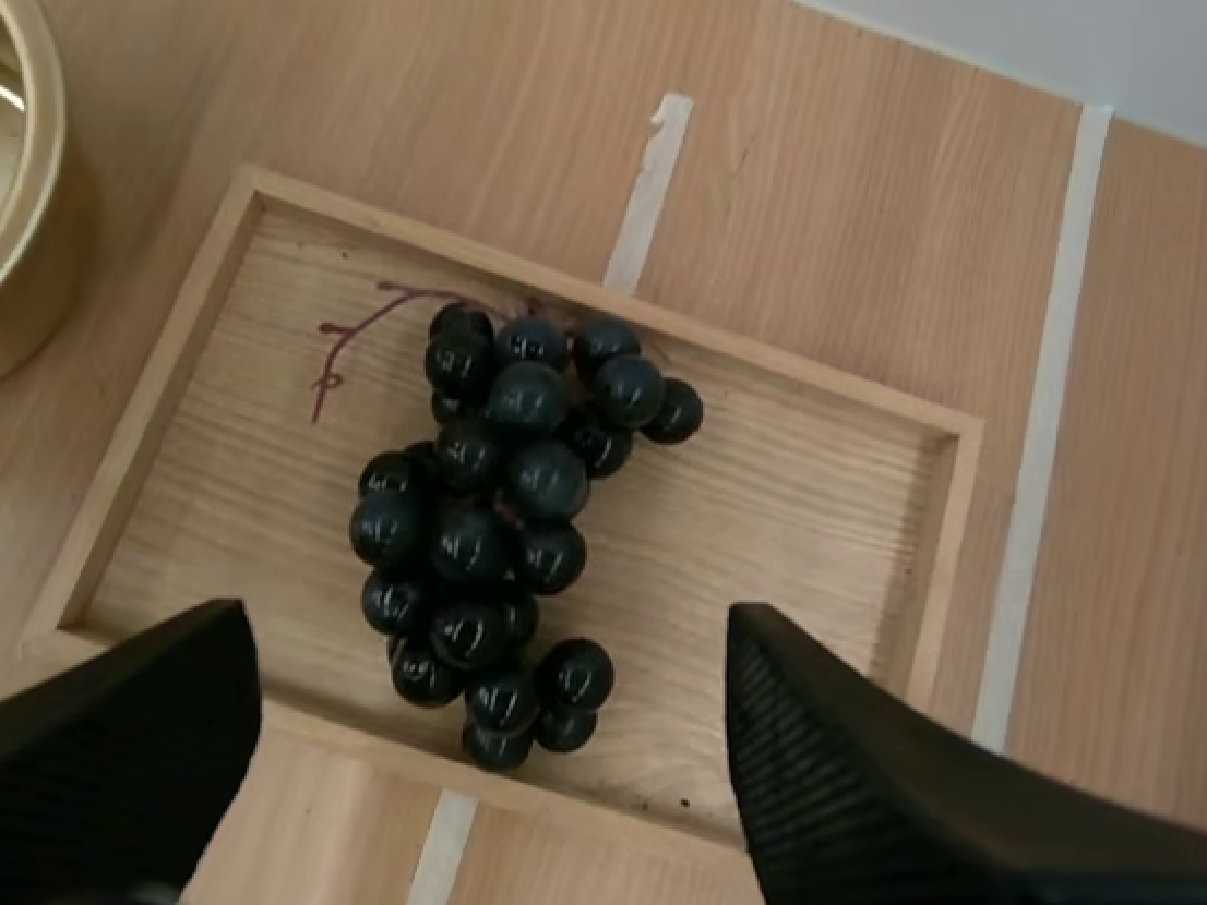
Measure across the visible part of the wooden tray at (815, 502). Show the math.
Real size ~ 26.1 cm
Edge pixels: (132, 402), (932, 679)
Size in pixels = sqrt((932 - 132)**2 + (679 - 402)**2) = 847 px
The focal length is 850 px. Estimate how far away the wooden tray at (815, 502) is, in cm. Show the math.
Distance = focal length * real size / size in pixels = 850 * 26.1 / 847 = 26.2 cm
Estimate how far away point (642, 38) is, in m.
0.326
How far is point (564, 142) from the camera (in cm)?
31.3
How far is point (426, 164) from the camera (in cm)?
30.6
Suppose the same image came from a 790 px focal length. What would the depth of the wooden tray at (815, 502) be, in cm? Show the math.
Distance = focal length * real size / size in pixels = 790 * 26.1 / 847 = 24.3 cm
